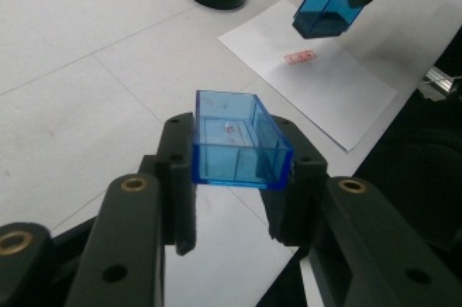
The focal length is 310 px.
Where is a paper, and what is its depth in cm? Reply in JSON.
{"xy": [328, 86], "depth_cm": 27.5}
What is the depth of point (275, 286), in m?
0.187
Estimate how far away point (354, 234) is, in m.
0.063
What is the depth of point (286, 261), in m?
0.190
